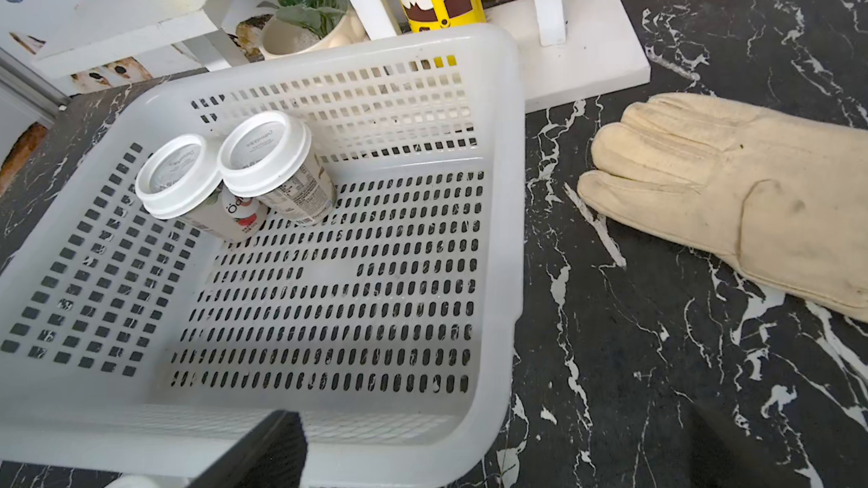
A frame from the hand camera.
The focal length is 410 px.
Would telling the robot to swing its gripper rightward in the camera frame send it away from it or toward it, with respect to the yogurt cup at x=268, y=159? Return JSON. -> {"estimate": "away from it"}
Is the pixel column number of the basket at x=144, y=333 lower than that of the image's centre column? Return JSON. -> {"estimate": "yes"}
